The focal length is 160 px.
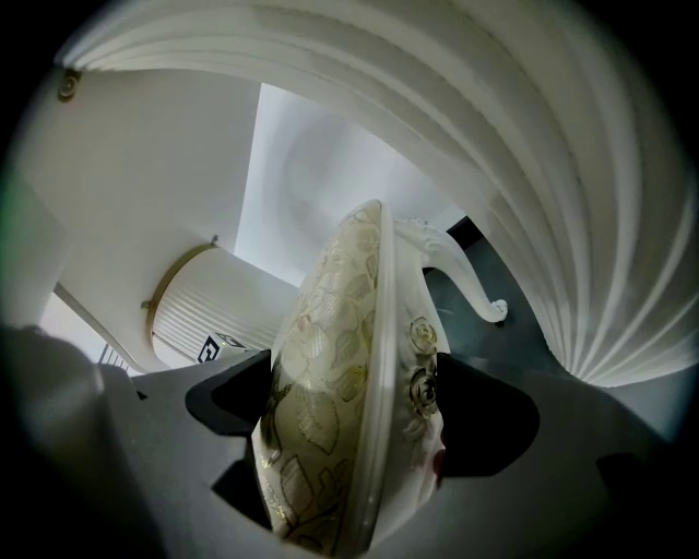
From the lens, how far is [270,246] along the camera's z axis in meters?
0.72

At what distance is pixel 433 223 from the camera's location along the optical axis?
0.48 meters

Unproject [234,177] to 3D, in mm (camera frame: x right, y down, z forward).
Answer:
(-317, -274, 360)

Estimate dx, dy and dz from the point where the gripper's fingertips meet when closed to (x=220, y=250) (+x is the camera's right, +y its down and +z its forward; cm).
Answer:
(-36.4, -12.9, 29.4)

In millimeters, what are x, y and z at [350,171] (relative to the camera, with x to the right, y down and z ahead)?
(1, -291, 413)

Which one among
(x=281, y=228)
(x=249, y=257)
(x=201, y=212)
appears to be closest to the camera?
(x=201, y=212)

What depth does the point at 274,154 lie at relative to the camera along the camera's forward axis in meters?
0.40

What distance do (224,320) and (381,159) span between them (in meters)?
0.53

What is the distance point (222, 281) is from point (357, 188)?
43.5 centimetres

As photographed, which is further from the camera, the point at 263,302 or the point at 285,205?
the point at 285,205

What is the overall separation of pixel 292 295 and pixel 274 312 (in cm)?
9.1

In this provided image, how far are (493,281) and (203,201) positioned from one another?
0.77 metres

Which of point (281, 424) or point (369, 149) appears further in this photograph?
point (369, 149)

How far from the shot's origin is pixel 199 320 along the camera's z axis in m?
0.27

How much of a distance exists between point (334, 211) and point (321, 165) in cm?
15.1

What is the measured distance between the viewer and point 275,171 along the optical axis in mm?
443

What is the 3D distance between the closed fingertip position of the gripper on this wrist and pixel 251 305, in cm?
32.1

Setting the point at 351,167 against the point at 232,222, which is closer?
the point at 351,167

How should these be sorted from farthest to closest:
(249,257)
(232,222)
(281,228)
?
(249,257)
(281,228)
(232,222)

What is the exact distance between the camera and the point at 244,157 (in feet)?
1.13

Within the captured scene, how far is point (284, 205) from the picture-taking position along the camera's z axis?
1.758 feet

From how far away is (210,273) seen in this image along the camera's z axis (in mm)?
326

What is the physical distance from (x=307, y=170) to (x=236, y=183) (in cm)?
21.2

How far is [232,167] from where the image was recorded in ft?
1.07

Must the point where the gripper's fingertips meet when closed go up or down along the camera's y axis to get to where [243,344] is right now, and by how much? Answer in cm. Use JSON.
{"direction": "down", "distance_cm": 8.9}

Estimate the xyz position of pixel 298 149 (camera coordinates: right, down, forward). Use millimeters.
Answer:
(-141, -356, 381)

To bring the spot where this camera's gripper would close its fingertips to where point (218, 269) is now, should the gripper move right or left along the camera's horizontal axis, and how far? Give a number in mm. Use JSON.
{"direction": "left", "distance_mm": 316}
